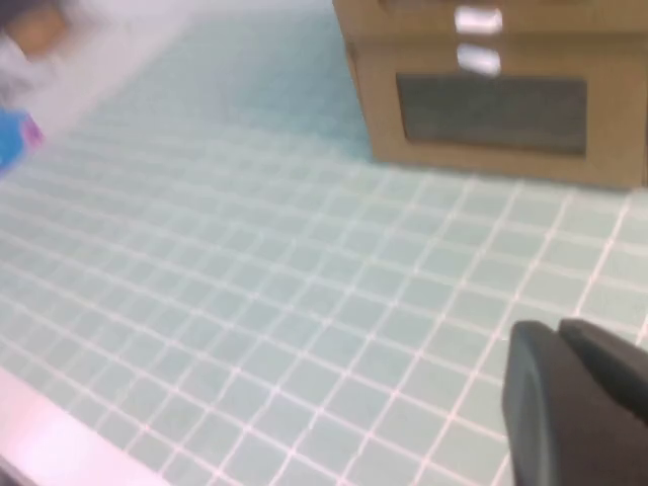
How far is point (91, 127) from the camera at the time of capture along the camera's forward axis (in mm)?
1068

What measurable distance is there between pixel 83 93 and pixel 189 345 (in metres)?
0.798

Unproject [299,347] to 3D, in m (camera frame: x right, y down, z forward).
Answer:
(-0.014, 0.082, 0.547)

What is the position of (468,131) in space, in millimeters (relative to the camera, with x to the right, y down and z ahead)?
(153, -125, 611)

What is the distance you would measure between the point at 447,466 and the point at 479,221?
0.838ft

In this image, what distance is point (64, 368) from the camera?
0.627 metres

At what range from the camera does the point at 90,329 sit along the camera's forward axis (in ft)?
2.165

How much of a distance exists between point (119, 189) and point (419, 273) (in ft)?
1.614

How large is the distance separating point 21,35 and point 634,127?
151.8 cm

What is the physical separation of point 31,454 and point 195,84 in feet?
2.271

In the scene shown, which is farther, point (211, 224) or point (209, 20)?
point (209, 20)

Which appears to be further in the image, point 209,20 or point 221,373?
point 209,20

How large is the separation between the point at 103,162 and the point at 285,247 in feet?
1.435

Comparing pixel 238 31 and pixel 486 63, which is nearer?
pixel 486 63

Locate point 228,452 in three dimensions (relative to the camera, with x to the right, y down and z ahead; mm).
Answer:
(-69, 156, 490)

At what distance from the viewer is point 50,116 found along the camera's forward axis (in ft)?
3.811

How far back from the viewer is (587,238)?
0.537 m

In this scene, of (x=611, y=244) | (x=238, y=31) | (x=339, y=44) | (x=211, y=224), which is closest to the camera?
(x=611, y=244)

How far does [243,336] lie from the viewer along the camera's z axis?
0.578 meters

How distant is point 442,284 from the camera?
0.550 meters

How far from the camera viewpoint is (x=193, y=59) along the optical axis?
1.150 m

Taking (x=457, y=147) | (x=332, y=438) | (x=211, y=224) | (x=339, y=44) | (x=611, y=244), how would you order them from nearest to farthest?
(x=332, y=438) → (x=611, y=244) → (x=457, y=147) → (x=211, y=224) → (x=339, y=44)

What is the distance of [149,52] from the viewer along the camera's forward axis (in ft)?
4.102
